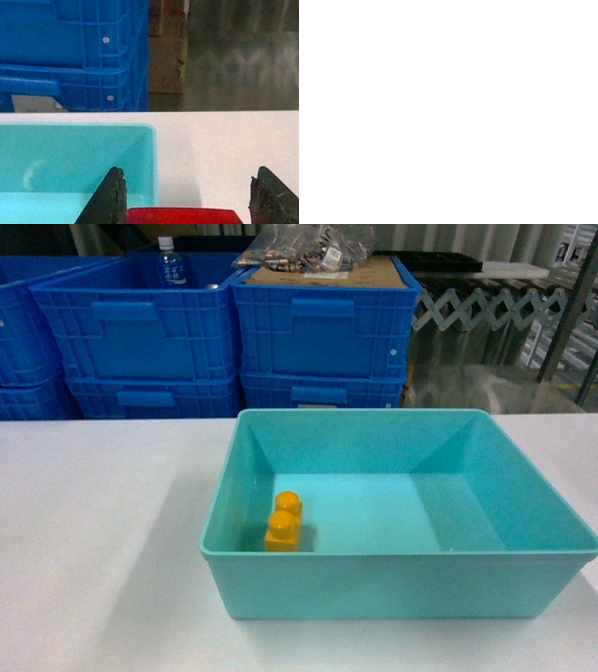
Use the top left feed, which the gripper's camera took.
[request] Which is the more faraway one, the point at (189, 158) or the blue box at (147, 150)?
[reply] The point at (189, 158)
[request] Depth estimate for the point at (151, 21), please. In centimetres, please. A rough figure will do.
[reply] 106 cm
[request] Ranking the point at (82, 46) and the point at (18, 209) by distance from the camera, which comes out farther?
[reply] The point at (82, 46)
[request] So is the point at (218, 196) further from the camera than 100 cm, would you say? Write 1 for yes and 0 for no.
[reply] 0
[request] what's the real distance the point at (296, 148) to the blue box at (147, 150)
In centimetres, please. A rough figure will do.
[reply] 26 cm
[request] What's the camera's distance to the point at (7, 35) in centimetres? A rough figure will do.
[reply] 65 cm
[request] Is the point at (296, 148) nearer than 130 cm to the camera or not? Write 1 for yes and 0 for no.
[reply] 1
